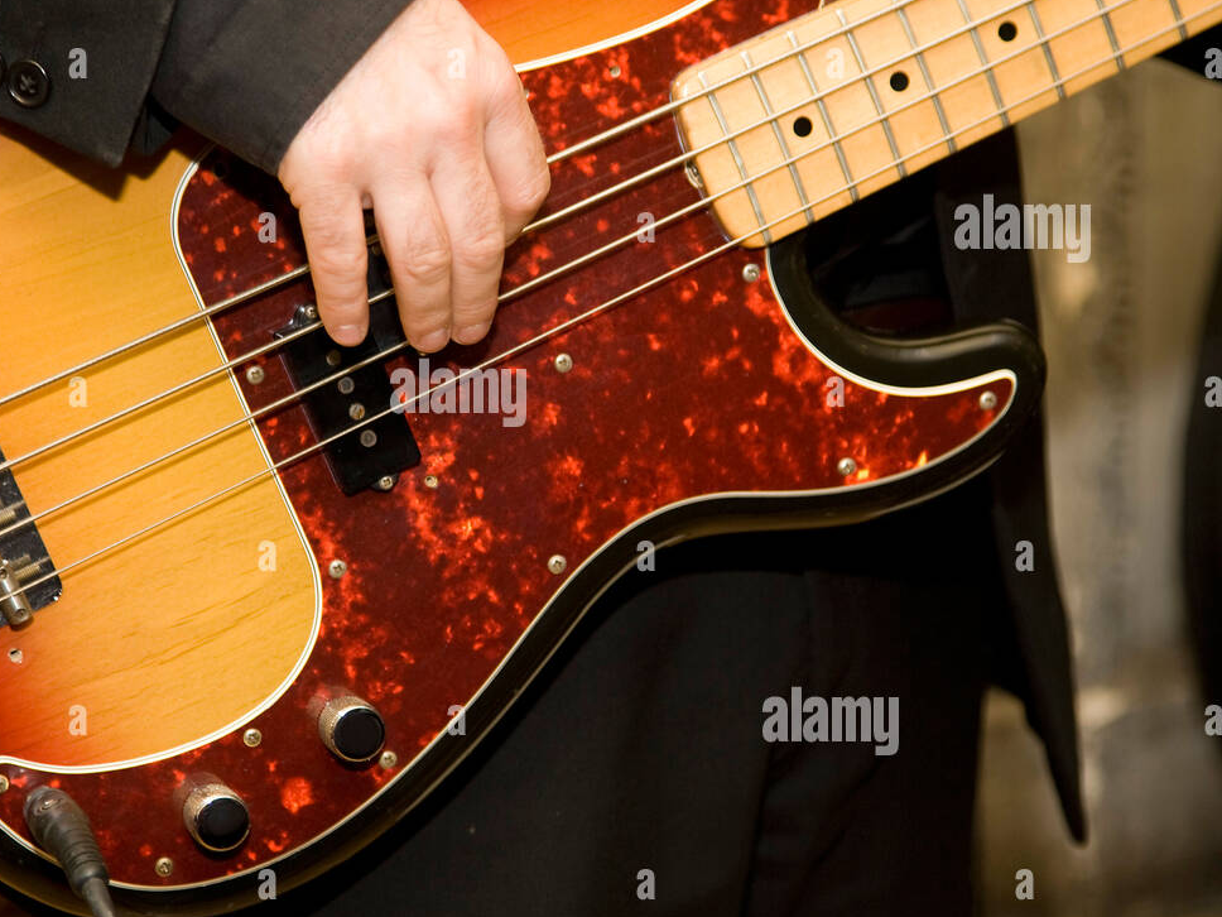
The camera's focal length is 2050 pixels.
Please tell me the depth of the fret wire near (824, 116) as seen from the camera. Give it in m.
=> 0.720 meters
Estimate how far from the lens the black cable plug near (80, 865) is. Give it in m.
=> 0.633 meters
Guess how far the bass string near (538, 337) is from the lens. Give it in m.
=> 0.702 meters
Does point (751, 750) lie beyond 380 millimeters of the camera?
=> yes
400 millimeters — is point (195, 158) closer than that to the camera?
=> no
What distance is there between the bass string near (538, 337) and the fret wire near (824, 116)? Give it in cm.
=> 13.0 centimeters
